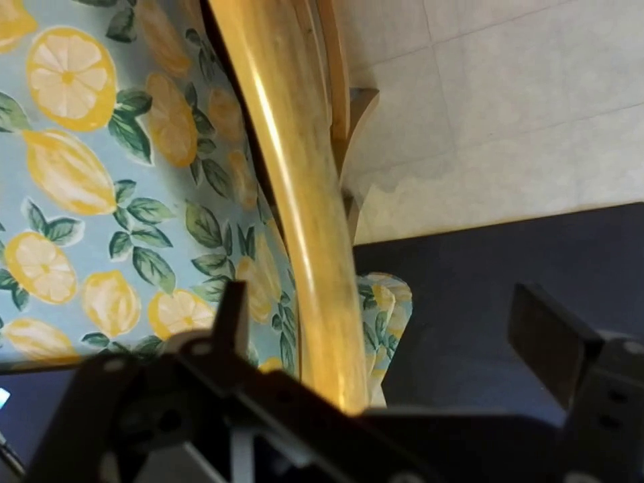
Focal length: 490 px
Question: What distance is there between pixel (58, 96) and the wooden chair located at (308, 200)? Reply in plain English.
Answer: Estimated: 12 in.

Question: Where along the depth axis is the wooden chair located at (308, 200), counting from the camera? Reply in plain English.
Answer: 7 in, roughly.

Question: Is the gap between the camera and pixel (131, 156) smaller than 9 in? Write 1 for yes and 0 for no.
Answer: 0

